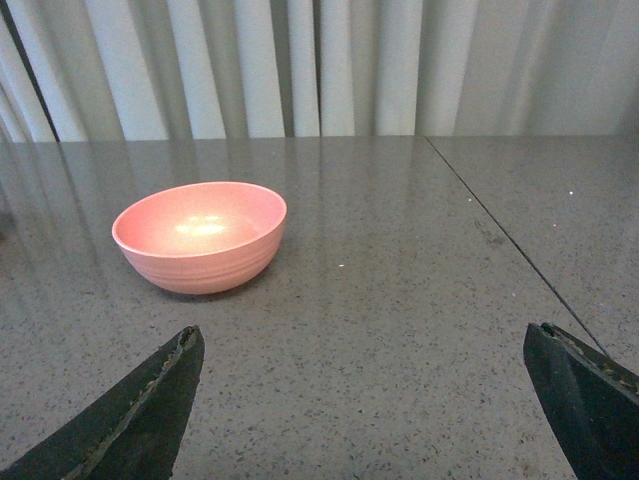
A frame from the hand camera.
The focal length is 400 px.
Prompt: To pick up the bowl, how wide is it across?
[A] 26 cm [B] 12 cm
Response: B

Prompt: Range to the bowl?
[A] 27 cm [B] 39 cm
Response: B

